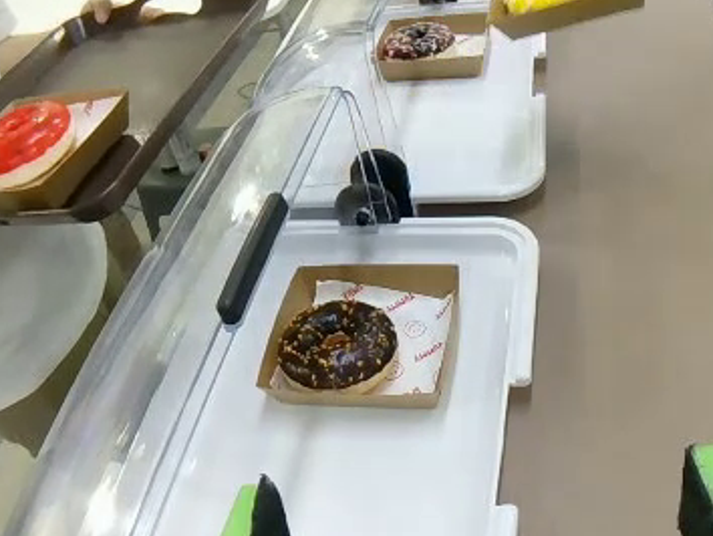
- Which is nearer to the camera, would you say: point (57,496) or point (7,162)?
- Point (57,496).
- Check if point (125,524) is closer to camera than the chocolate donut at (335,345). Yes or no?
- Yes.
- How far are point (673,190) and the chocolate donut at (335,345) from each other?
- 35.9 centimetres.
